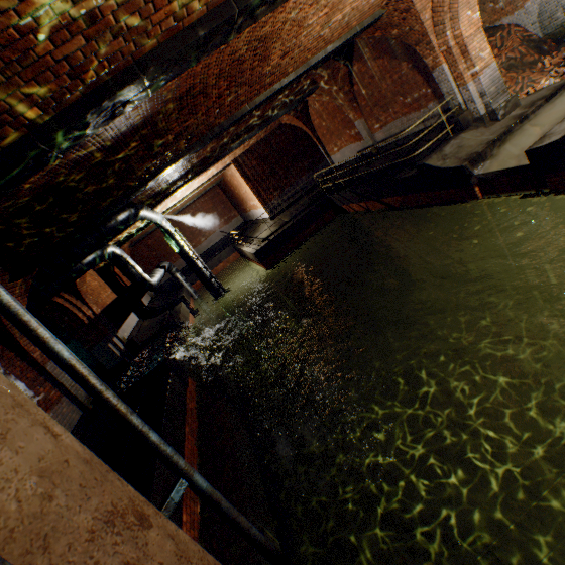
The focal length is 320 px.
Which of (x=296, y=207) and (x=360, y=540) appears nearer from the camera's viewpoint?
(x=360, y=540)

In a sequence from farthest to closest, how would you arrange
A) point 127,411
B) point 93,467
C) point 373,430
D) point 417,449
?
point 373,430
point 417,449
point 127,411
point 93,467

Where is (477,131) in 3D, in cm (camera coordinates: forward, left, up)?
(975, -581, 450)

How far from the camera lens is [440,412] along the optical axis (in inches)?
370

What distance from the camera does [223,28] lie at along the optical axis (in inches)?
141

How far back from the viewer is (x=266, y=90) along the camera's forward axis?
837 cm

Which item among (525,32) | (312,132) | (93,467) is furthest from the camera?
(312,132)

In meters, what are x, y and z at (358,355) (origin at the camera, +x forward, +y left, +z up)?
(13.70, -3.19, -3.07)

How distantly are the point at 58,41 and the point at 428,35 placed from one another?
1031 centimetres

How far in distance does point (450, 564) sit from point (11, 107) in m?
9.75

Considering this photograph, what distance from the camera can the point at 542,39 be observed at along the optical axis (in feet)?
38.9

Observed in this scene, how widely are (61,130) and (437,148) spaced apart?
406 inches

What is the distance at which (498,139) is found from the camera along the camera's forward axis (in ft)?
29.1

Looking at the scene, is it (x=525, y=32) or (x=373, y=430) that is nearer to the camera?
(x=373, y=430)

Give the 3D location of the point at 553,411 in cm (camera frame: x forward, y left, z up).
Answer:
(757, -619, -294)

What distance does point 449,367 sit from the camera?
10.3 metres

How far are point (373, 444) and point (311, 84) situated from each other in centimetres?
1345

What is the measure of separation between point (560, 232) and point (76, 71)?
10.1 meters

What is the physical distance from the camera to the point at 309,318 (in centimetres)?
1757

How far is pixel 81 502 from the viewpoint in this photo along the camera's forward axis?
1.32m

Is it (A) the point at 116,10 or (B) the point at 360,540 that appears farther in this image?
(B) the point at 360,540

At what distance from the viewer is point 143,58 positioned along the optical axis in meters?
3.29

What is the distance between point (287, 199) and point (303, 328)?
24.9 ft
